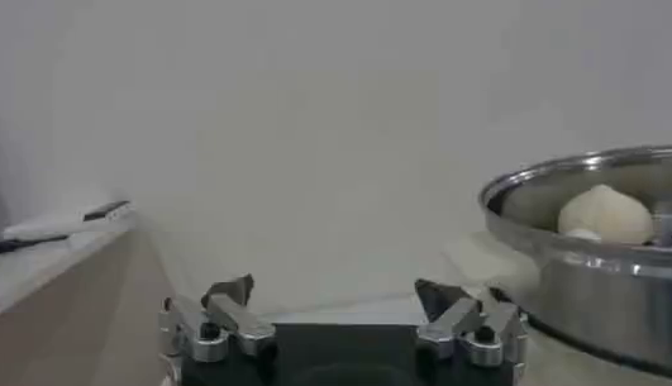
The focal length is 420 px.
Q1. Ranking the point at 601,329 and the point at 577,5 by distance from the camera, which comes out farther?
A) the point at 577,5
B) the point at 601,329
A1. A) the point at 577,5

Q2. Which is farther away in this picture, the point at 338,220 or the point at 56,270?
A) the point at 338,220
B) the point at 56,270
A2. A) the point at 338,220

Q3. In this image, is the point at 623,334 over 4in away from the camera?
A) No
B) Yes
A3. B) Yes

